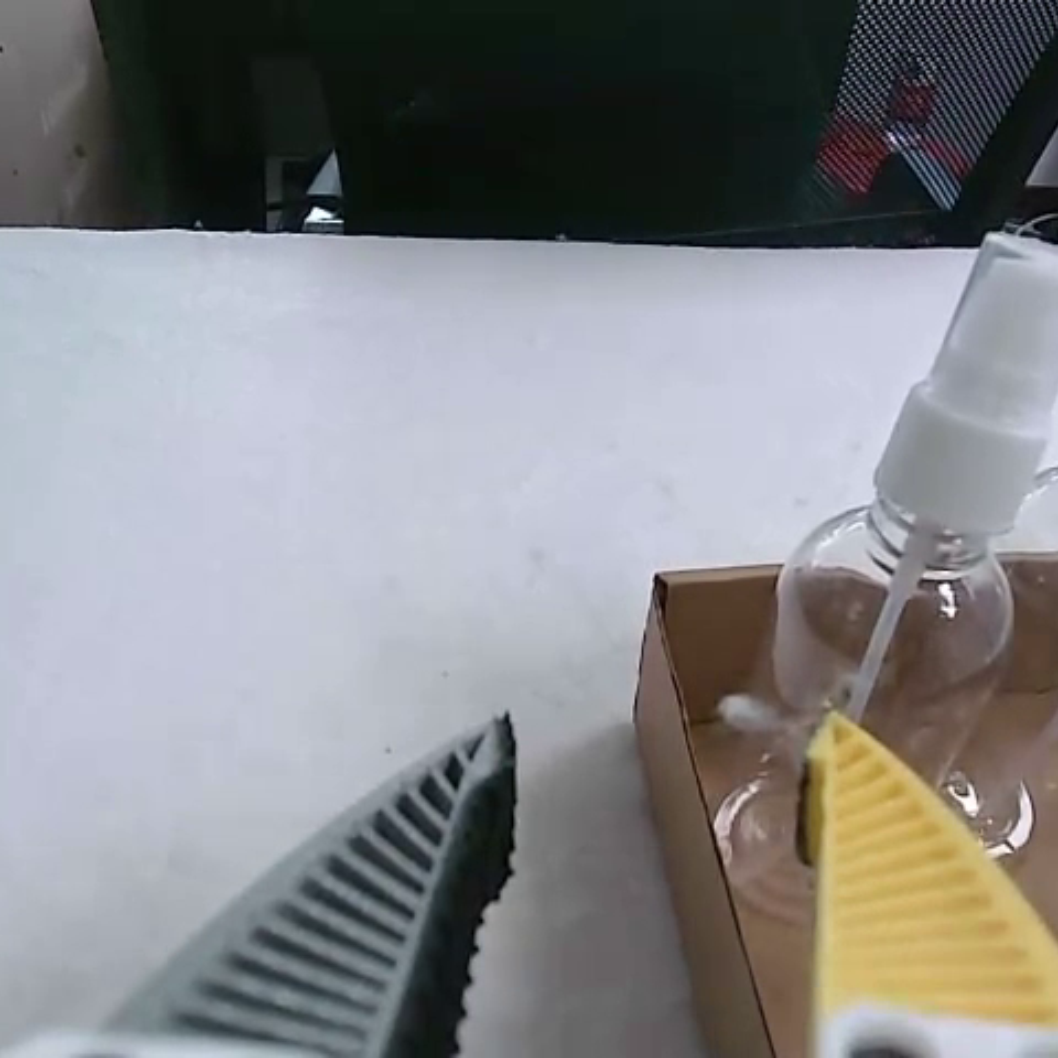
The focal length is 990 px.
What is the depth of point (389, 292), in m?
0.42
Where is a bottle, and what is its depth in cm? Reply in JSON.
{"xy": [891, 629], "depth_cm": 17.0}
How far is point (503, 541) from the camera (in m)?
0.32
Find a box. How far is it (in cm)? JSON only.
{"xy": [706, 629], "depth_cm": 24.3}
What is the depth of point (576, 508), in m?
0.33
